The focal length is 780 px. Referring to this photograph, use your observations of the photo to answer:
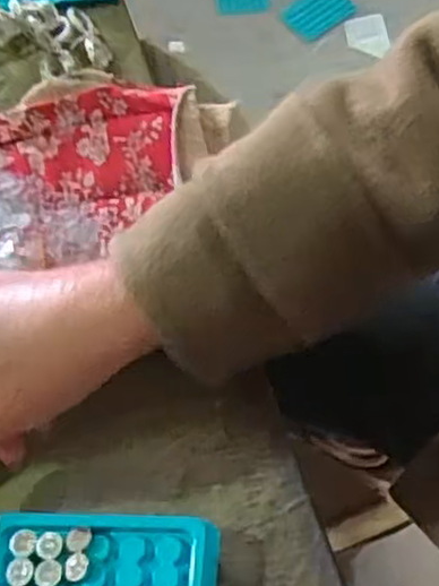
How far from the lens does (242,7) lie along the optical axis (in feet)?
4.713

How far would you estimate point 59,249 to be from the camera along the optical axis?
1.396ft

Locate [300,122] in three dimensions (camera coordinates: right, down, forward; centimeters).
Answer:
(3.2, -6.7, 30.5)

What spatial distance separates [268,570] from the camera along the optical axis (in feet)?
1.176

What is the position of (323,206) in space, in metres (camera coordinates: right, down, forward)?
(0.039, -0.033, 0.294)

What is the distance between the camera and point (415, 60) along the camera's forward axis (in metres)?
0.304

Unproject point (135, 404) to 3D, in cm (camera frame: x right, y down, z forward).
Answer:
(-4.2, 5.6, 40.4)

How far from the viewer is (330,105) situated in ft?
1.037

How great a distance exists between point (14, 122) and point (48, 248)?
83 millimetres

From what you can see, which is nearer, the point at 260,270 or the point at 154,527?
the point at 260,270

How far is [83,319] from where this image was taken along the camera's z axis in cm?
30.7

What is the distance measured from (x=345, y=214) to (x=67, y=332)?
116mm

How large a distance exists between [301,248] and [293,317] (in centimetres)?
3.2

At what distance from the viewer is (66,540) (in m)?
0.344

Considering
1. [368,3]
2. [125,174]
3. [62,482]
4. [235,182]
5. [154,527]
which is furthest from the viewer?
[368,3]

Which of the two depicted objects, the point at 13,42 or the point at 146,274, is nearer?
the point at 146,274

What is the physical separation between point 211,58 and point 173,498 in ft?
3.805

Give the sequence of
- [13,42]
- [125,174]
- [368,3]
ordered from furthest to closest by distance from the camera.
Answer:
[368,3]
[13,42]
[125,174]

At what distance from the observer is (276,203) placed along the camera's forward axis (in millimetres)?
294

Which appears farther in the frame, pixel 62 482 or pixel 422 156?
pixel 62 482

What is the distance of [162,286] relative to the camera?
303mm

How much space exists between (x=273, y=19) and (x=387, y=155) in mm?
1212

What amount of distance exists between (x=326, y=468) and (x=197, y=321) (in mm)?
595
